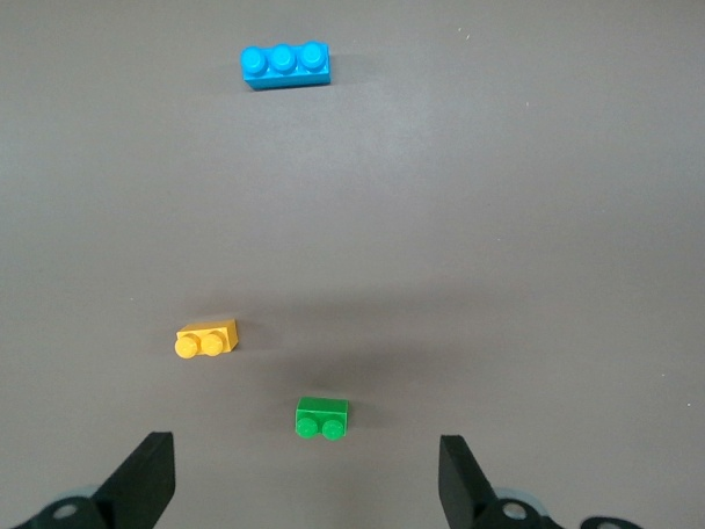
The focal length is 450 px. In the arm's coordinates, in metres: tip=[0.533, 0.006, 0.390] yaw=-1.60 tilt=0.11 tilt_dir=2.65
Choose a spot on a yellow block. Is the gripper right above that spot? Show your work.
Yellow block: at (208, 338)
Spot straight below the gripper: (345, 264)
Gap right in the image: about -0.159 m
Gap up in the image: about -0.076 m
Image right, in the arm's axes = (cos(yaw), sin(yaw)) = (cos(-1.60), sin(-1.60)) = (-0.029, -1.000)
Image up, in the arm's axes = (-sin(yaw), cos(yaw)) = (1.000, -0.029)
Move = gap right * image right + gap up * image up = -0.159 * (-0.029, -1.000) + (-0.076) * (1.000, -0.029) = (-0.071, 0.161) m
Target = tip + move = (0.533, 0.006) + (-0.071, 0.161) = (0.462, 0.167) m
Distance to move = sqrt((-0.071)^2 + 0.161^2) = 0.176 m
Lined up (within 0.02 m)? 0.176 >= 0.02, so no
